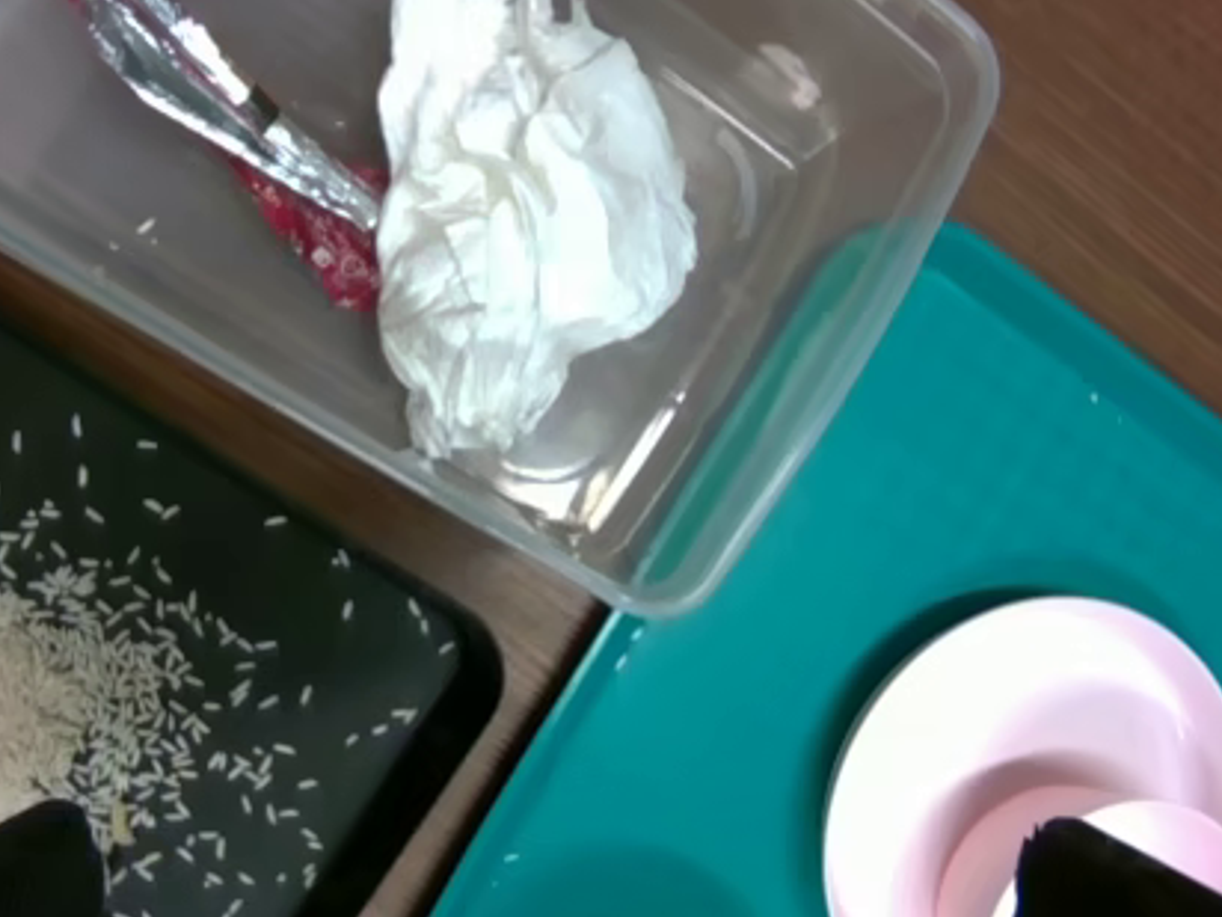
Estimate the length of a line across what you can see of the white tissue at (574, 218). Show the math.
Physical size ≈ 10.0 cm
Edges: (384, 218), (692, 218)
Size in the image = 692 − 384 = 308 px
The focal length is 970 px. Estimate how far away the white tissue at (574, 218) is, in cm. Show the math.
Depth = focal length × physical size / size in the image = 970 × 10.0 / 308 = 31.5 cm
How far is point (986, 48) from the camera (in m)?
0.26
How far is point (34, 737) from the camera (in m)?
0.32
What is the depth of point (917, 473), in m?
0.38
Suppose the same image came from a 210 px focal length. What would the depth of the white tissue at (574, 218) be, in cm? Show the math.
Depth = focal length × physical size / size in the image = 210 × 10.0 / 308 = 6.8 cm
